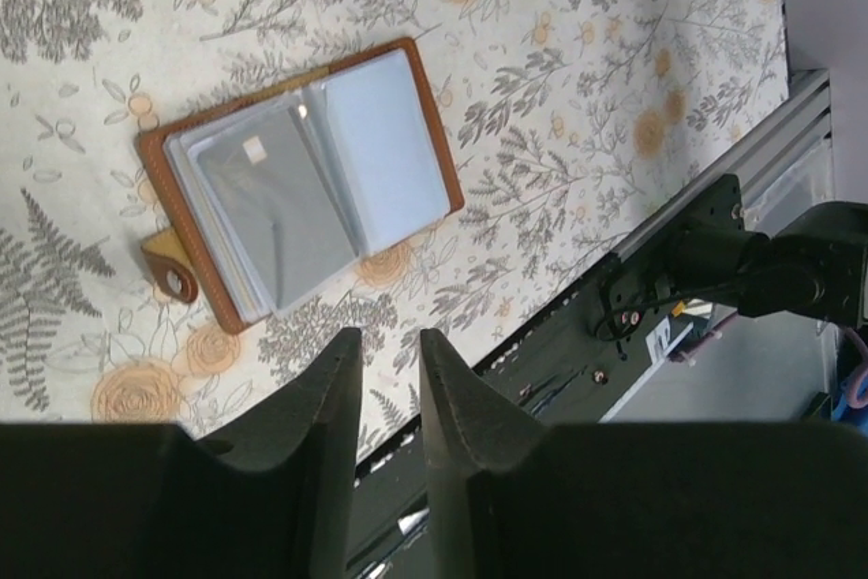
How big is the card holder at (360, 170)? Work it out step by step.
Physical size ≈ 17.2 cm
Opposite edges: (143, 251), (445, 137)
Size in the image = √((445 - 143)² + (251 - 137)²) = 323 px
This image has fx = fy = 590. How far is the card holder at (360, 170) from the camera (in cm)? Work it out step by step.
Distance from the camera = focal length · physical size / size in the image = 590 · 17.2 / 323 = 31.4 cm
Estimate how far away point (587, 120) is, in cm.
41.9
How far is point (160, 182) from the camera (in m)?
0.26
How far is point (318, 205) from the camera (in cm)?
29.6
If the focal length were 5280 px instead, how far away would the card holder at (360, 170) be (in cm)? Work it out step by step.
Distance from the camera = focal length · physical size / size in the image = 5280 · 17.2 / 323 = 281.2 cm
